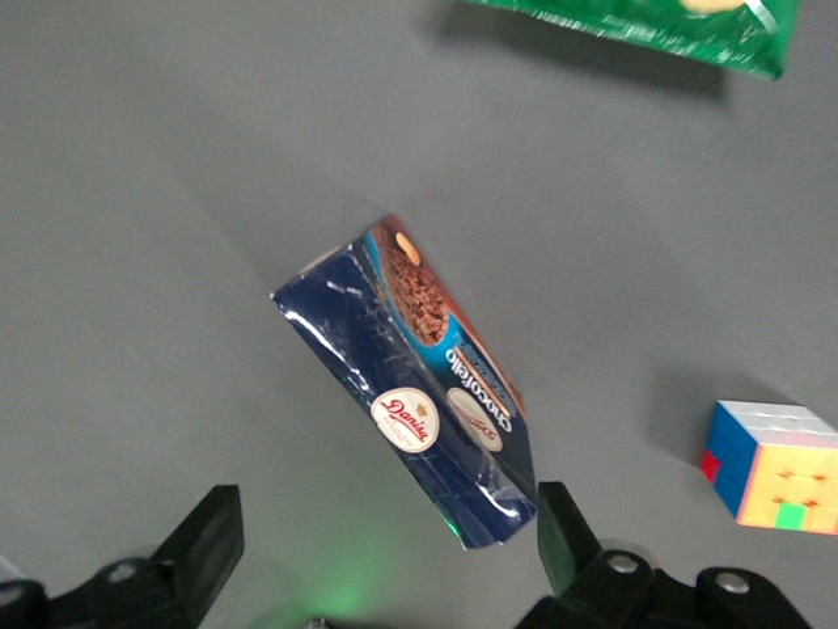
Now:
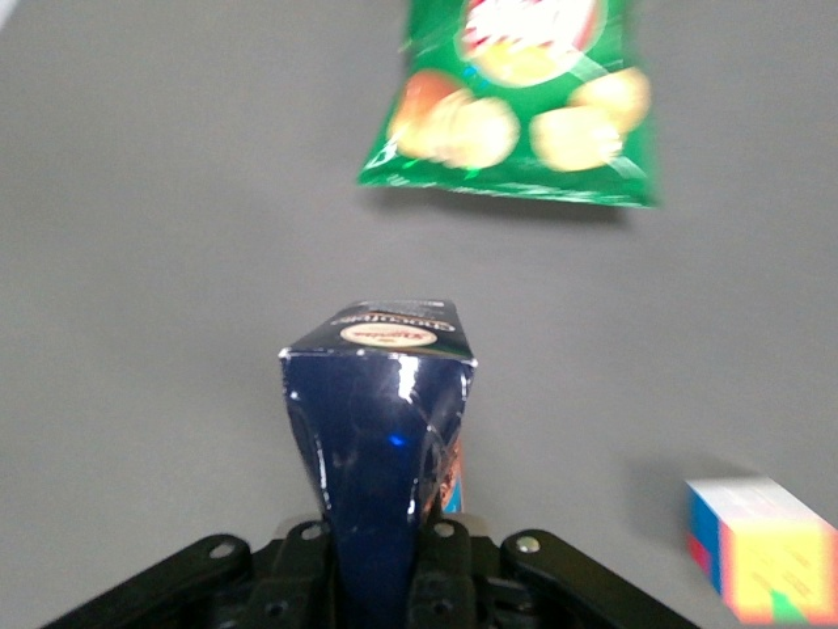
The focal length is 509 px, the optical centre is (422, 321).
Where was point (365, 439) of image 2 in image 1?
moved
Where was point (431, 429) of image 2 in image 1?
moved
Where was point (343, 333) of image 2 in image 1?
moved
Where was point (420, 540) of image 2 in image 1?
on the gripper
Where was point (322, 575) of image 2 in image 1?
on the gripper
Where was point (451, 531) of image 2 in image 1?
on the gripper
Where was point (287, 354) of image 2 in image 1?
moved
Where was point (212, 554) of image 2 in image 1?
on the gripper
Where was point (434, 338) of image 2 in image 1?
moved
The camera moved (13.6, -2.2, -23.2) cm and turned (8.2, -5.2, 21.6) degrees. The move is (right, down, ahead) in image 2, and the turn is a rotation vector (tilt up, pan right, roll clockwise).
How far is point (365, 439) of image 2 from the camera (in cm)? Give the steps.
Same point in image 1: it moved, so can't triangulate
Depth ~ 10.5 cm
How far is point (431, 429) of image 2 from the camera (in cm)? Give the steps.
Same point in image 1: it moved, so can't triangulate
Depth ~ 10.7 cm
